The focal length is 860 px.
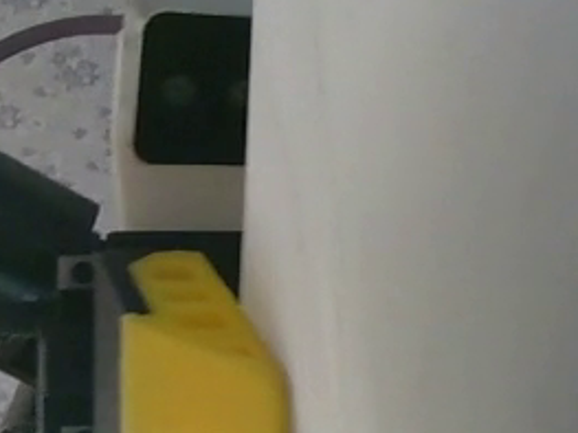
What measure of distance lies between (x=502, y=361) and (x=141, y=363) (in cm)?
9.2

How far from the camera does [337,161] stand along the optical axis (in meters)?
0.135

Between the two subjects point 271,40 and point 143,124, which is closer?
point 271,40

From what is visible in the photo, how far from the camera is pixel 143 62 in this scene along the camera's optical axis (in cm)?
21.4

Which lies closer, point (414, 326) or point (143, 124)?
point (414, 326)

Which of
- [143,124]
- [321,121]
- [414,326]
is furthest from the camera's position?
[143,124]

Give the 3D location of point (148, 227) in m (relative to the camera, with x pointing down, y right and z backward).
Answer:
(0.003, -0.039, -0.233)

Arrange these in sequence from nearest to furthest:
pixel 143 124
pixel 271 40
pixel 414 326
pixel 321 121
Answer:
pixel 414 326, pixel 321 121, pixel 271 40, pixel 143 124

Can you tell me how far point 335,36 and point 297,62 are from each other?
0.059 feet

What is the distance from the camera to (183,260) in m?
0.203

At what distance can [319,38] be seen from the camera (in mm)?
145

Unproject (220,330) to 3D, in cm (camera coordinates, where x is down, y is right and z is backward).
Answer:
(2.3, -1.4, -17.3)

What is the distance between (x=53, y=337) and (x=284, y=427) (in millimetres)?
91

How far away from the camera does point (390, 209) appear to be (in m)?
0.116

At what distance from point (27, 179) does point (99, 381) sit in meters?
0.128

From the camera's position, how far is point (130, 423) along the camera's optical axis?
0.547 ft

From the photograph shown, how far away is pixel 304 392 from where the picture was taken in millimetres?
148

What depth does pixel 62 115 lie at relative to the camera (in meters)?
0.758

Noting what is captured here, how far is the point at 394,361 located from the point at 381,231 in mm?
18

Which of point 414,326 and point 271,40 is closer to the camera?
point 414,326

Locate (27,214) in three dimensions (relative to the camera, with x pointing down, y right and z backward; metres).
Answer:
(-0.001, -0.090, -0.288)

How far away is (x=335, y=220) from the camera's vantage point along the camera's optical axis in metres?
0.135

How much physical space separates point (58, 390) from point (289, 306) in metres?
0.095
